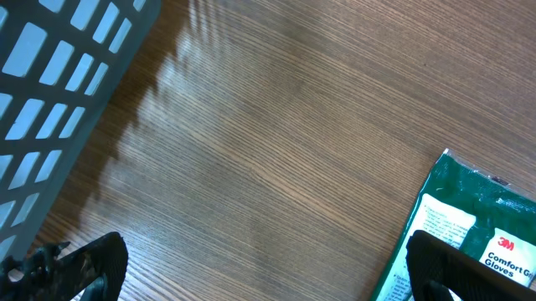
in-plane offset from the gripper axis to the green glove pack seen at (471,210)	Right 188 mm / down 86 mm.
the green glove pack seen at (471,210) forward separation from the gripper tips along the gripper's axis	129 mm.
